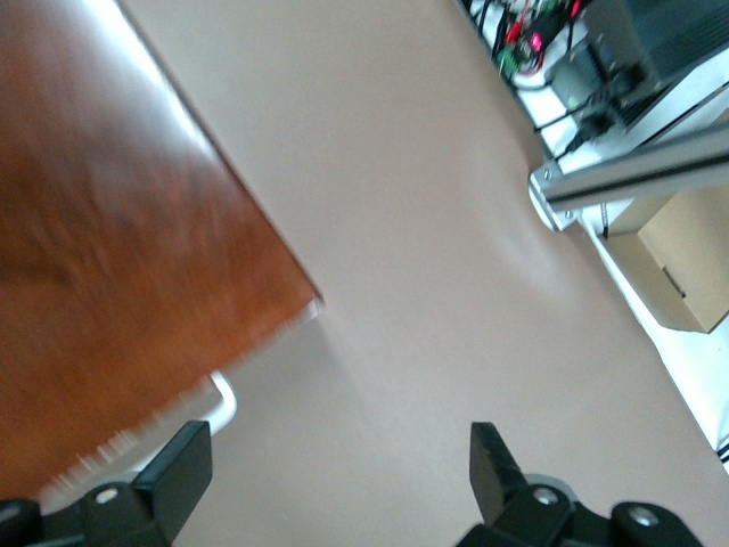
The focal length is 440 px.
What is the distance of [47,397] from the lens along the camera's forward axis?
25.0cm

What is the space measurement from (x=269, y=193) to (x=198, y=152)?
21.6 centimetres

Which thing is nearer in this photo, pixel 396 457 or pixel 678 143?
pixel 678 143

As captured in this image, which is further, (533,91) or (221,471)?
(533,91)

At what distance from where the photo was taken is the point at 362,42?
504mm

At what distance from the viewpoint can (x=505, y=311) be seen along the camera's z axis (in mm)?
550

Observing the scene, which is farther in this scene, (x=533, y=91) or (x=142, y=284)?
(x=533, y=91)

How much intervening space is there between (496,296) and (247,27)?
0.419m

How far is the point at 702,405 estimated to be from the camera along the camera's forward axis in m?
0.623

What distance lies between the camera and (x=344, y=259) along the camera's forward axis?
1.649 feet

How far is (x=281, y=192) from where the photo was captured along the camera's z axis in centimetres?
48.5

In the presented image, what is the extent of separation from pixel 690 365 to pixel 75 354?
2.392 ft

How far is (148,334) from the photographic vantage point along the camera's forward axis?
26.1 cm

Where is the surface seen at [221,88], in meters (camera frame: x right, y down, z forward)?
(-0.157, -0.203, 0.470)

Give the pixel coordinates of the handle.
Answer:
(223, 399)

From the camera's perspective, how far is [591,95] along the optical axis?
1.717 feet

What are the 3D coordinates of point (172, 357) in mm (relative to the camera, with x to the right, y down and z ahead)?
(-118, 47, 265)

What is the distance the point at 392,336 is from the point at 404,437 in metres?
0.121
